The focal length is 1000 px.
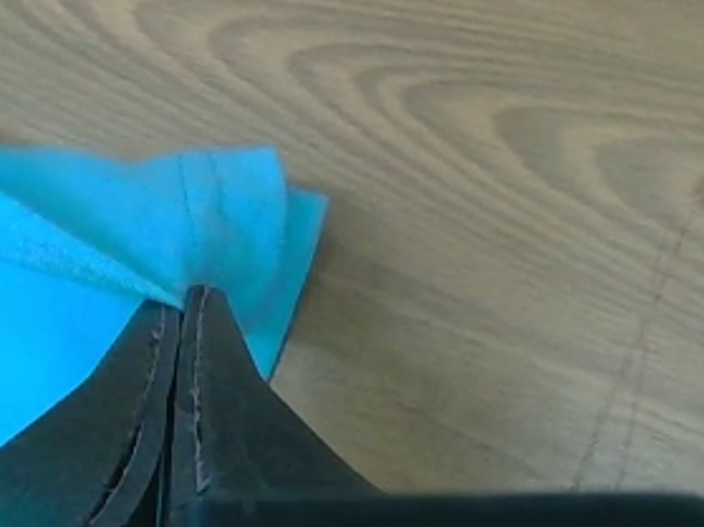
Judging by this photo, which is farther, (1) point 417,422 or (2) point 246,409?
(1) point 417,422

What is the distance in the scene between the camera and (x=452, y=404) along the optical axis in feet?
0.679

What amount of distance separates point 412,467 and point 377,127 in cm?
7.2

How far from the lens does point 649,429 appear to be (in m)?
0.203

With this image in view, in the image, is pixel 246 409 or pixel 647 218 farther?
pixel 647 218

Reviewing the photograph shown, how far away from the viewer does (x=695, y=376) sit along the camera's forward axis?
0.204 m

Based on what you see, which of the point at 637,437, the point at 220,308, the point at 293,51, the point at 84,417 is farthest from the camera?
the point at 293,51

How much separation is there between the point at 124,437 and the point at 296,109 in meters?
0.141

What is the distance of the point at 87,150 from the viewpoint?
22.4cm

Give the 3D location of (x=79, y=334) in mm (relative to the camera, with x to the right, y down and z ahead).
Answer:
(-56, 15, 202)

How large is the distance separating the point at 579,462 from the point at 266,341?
6.5cm

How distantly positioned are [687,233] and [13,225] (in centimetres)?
13.8

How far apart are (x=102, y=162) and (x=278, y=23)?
0.051 m

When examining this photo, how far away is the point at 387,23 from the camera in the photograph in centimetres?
22.3

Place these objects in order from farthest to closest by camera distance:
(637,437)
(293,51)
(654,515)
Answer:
1. (293,51)
2. (637,437)
3. (654,515)

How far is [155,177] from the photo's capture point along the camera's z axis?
217 millimetres

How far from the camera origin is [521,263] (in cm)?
21.1

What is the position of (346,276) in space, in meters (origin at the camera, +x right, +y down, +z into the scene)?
(-0.002, 0.002, 0.213)

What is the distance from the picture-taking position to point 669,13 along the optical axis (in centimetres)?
21.7

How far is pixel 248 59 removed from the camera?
0.737ft

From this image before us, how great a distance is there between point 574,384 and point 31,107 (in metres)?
0.135

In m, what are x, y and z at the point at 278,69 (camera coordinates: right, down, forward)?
(-0.017, -0.044, 0.223)

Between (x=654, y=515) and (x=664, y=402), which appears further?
(x=664, y=402)
